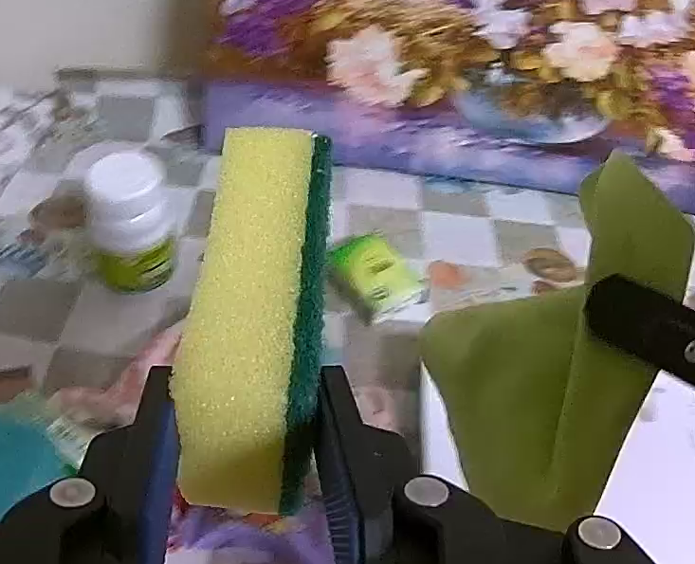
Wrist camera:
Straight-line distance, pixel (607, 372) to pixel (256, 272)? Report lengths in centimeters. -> About 10.3 centimeters
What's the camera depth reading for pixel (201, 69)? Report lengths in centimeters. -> About 54.2 centimeters
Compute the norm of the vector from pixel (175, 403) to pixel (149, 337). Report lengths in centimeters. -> About 29.9 centimeters
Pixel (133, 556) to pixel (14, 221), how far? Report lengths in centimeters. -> About 46.5 centimeters
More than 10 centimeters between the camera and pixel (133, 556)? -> No
